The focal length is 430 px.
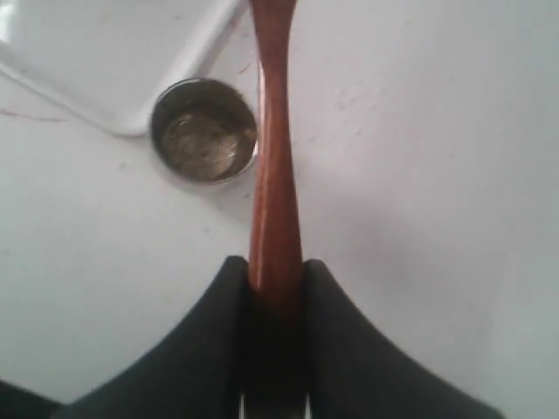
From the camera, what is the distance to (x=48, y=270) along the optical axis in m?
0.300

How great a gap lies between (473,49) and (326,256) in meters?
0.241

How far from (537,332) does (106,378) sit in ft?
1.129

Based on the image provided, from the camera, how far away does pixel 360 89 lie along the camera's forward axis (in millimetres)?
370

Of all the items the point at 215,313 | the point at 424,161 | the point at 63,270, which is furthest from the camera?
the point at 424,161

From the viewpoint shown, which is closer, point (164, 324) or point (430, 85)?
point (164, 324)

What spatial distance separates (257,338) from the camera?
9.8 centimetres

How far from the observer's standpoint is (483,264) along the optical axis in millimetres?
366

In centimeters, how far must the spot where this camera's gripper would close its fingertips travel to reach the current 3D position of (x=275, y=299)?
2.3

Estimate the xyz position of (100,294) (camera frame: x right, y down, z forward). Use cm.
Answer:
(-12.5, 7.3, 30.3)

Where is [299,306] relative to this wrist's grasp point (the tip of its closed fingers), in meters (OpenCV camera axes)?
(0.005, -0.005, -0.021)

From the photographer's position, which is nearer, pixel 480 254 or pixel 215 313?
pixel 215 313

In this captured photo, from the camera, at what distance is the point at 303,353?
98mm

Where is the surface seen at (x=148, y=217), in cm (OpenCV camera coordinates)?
(-9.5, 2.0, 31.8)

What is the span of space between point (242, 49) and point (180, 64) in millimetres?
52

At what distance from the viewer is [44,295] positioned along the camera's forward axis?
297 mm

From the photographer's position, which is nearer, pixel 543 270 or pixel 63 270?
pixel 63 270

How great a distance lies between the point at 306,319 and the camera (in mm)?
93

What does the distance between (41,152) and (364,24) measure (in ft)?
0.929

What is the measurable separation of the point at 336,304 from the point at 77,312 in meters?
0.264

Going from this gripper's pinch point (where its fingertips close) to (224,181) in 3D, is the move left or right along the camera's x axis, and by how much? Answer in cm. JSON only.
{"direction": "left", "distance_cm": 3.8}

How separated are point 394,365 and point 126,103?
305 mm

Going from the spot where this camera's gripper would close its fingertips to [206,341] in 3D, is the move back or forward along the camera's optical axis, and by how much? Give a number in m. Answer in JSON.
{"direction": "back", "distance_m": 0.042}

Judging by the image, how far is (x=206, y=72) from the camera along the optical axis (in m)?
0.344

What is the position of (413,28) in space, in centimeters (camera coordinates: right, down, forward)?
(12.3, -14.7, 39.4)

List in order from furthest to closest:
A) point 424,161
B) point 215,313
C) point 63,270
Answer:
1. point 424,161
2. point 63,270
3. point 215,313

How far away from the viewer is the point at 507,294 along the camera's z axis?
1.201 ft
